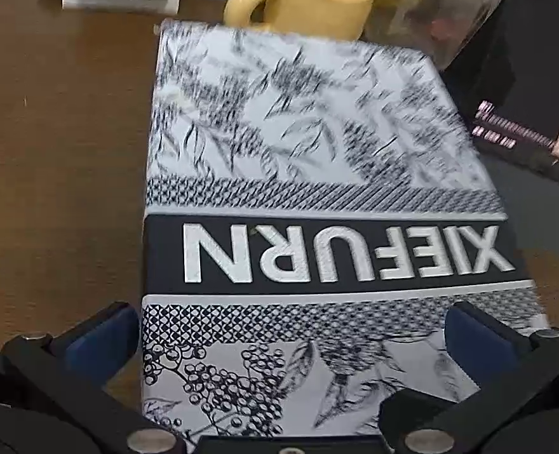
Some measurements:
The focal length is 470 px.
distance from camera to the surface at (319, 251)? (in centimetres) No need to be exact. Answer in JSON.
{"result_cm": 17}
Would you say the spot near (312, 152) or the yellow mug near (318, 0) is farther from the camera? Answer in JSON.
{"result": "yellow mug"}
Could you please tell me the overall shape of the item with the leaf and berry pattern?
It is roughly rectangular.
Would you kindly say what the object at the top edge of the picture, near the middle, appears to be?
It appears to be a yellow mug, only partly in view.
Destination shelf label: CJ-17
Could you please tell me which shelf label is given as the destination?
The destination shelf label is CJ-17.
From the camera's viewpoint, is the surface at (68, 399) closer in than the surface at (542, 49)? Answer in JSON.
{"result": true}
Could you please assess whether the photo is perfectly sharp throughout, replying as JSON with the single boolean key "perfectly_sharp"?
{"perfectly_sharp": false}
